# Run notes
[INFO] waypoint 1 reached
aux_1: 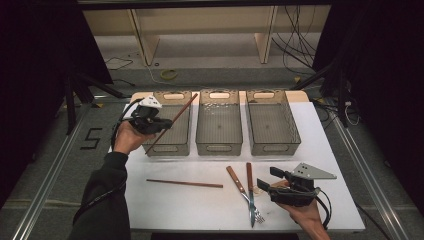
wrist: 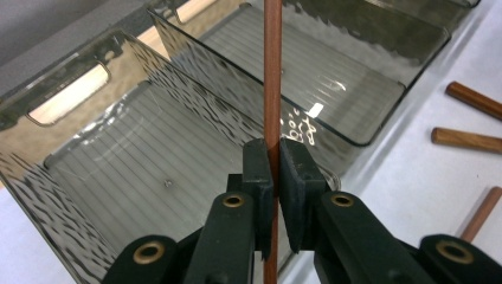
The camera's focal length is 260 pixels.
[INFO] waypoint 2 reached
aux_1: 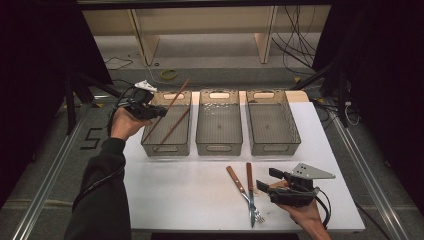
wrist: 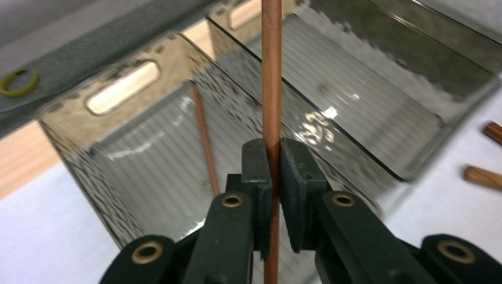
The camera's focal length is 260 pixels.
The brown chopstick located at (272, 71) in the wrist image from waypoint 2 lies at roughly 0.09 m from the camera.
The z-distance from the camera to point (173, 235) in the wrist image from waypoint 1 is 0.23 m.
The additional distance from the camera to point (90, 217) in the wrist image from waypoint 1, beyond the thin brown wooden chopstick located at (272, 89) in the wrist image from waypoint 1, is 0.15 m.
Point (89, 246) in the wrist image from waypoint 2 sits 0.25 m from the camera.
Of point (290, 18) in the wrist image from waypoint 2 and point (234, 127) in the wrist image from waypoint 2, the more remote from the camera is point (290, 18) in the wrist image from waypoint 2.
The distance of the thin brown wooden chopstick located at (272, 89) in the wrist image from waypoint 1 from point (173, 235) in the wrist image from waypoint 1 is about 0.19 m.
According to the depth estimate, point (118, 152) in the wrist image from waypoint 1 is 0.28 m from the camera.
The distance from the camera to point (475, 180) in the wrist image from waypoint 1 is 0.24 m.
